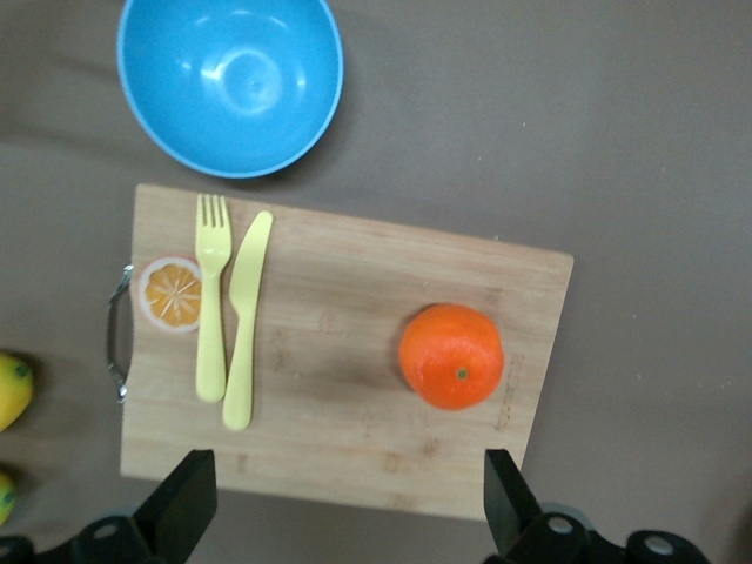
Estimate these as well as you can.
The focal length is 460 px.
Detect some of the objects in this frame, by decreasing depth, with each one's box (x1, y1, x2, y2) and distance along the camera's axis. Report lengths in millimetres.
1. wooden cutting board: [121, 186, 573, 519], 369 mm
2. orange fruit: [139, 256, 201, 333], 341 mm
3. yellow knife: [222, 210, 274, 431], 340 mm
4. yellow lemon: [0, 352, 33, 431], 338 mm
5. yellow fork: [195, 194, 233, 402], 332 mm
6. blue bowl: [118, 0, 343, 179], 317 mm
7. orange fruit: [398, 303, 504, 410], 302 mm

